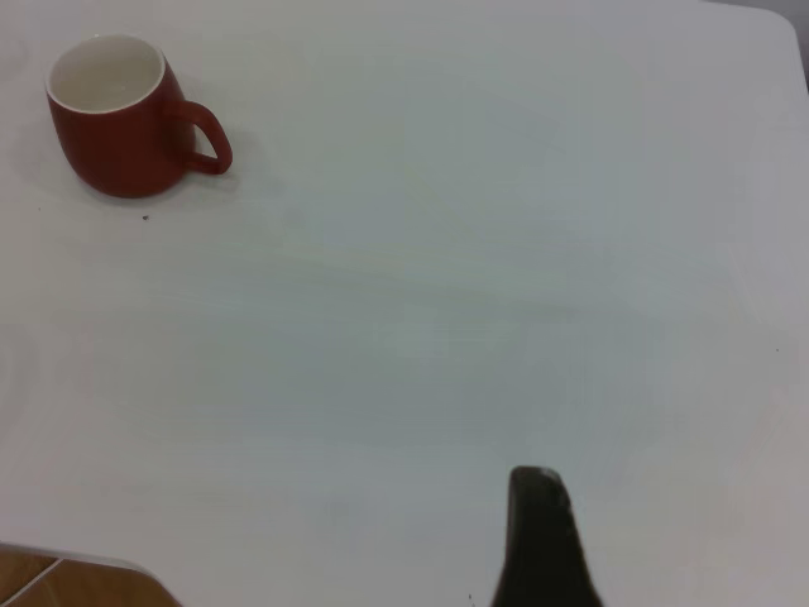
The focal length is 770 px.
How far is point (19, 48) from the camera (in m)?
0.669
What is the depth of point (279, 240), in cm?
57.0
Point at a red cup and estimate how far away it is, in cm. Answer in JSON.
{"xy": [114, 125], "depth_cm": 51.4}
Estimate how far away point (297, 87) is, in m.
0.651
